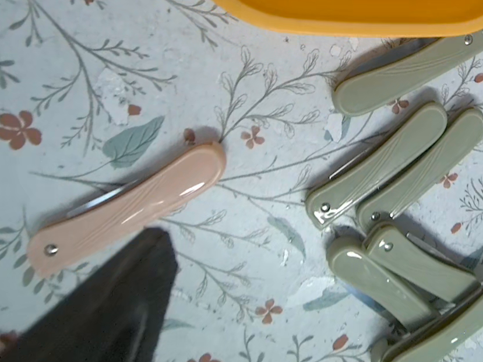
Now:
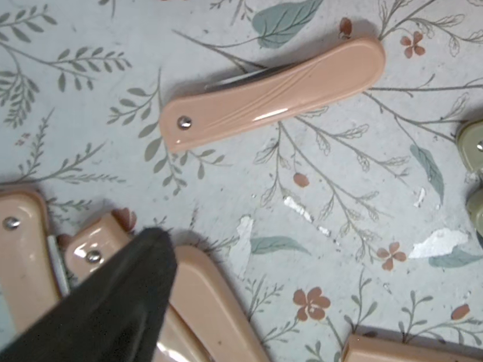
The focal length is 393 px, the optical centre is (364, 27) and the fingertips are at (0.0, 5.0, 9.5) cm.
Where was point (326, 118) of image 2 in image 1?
[186, 213]
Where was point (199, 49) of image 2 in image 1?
[58, 183]
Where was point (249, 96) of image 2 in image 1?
[108, 213]
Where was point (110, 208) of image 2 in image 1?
out of view
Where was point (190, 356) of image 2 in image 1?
out of view
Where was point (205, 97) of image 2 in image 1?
[67, 224]
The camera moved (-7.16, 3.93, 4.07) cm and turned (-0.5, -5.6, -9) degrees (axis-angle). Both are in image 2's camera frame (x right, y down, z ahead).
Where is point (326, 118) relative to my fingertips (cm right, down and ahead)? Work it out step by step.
In image 1: (186, 213)
Lens distortion: small
With the camera's turn undone = (186, 213) rotated by (0.5, 5.6, 9) degrees = (206, 176)
Parallax in x = 206 - 326 = -120 px
Pixels from centre = 206 - 364 = -158 px
Depth = (focal length * move right - pixels from centre * move ahead) / parallax = (393 * (-7.16) - (-158) * 4.07) / (-120) = (-2813.88 - (-643.06)) / (-120) = -2170.82 / (-120) = 18.1 cm
Right of the camera: about -1.7 cm
Down from the camera: about 3.9 cm
Offset = (right, down, depth) - fingertips = (-1.7, 3.9, 18.1) - (0.0, 5.0, 9.5) = (-1.7, -1.1, 8.6) cm
If I closed now, would that point be between the fingertips? no
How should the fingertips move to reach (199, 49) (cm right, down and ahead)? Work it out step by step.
In image 1: (58, 183)
Lens distortion: small
With the camera's turn undone = (58, 183) rotated by (0.5, 5.6, 9) degrees = (98, 125)
Parallax in x = 98 - 199 = -101 px
Pixels from centre = 98 - 364 = -266 px
Depth = (focal length * move right - pixels from centre * move ahead) / parallax = (393 * (-7.16) - (-266) * 4.07) / (-101) = (-2813.88 - (-1082.62)) / (-101) = -1731.26 / (-101) = 17.1 cm
Right of the camera = (x - centre x) * depth / focal length = (199 - 364) * 17.1 / 393 = -7.2 cm
Down from the camera = (y - centre y) * depth / focal length = (49 - 27) * 17.1 / 393 = 1.0 cm
Offset = (right, down, depth) - fingertips = (-7.2, 1.0, 17.1) - (0.0, 5.0, 9.5) = (-7.2, -4.0, 7.6) cm
If I closed now, would that point be between the fingertips? no
